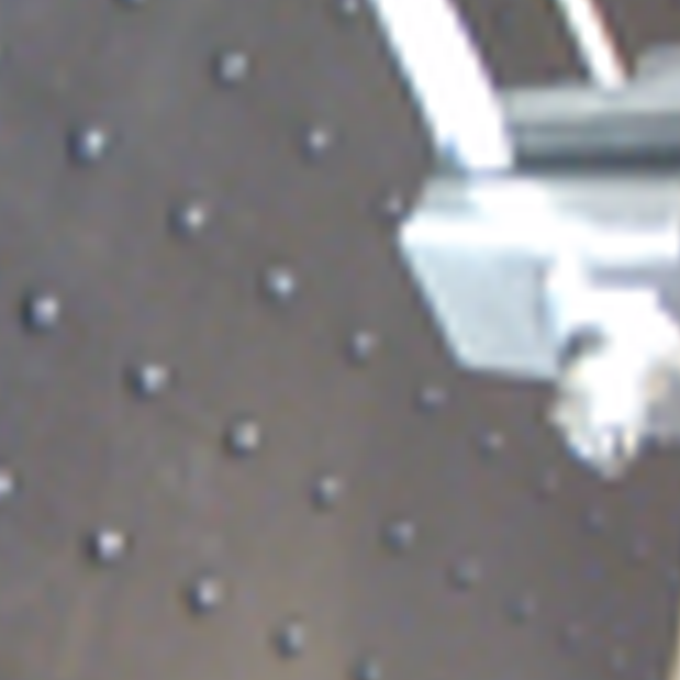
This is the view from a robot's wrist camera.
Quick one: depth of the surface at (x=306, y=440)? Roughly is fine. around 25 centimeters
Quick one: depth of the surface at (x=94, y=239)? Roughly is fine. around 21 centimeters
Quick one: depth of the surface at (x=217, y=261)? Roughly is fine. around 23 centimeters
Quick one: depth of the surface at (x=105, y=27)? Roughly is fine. around 21 centimeters
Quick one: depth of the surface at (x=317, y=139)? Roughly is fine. around 25 centimeters
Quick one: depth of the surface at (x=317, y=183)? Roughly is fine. around 25 centimeters
